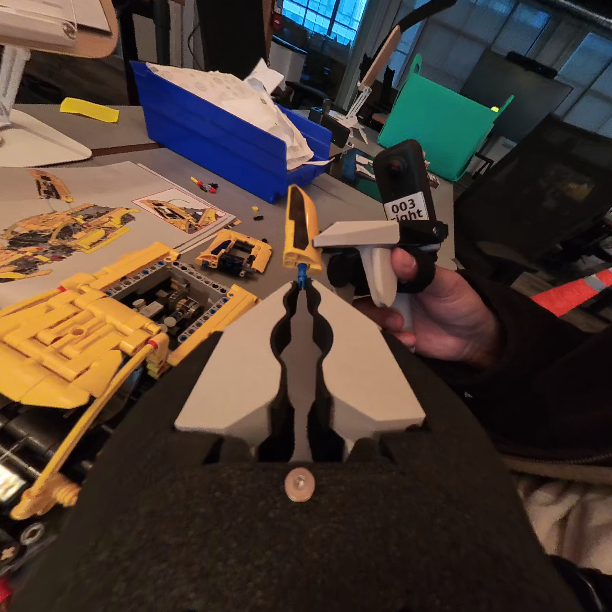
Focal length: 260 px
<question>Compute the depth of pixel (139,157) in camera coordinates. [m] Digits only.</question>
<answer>0.409</answer>
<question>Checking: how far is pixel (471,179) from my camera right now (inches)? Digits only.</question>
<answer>175.9</answer>
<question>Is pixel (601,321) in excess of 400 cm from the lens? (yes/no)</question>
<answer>No.</answer>
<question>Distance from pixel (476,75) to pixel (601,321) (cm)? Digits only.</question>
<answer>482.3</answer>
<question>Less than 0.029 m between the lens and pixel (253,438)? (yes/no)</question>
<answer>No.</answer>
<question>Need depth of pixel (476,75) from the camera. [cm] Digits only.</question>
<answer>461.5</answer>
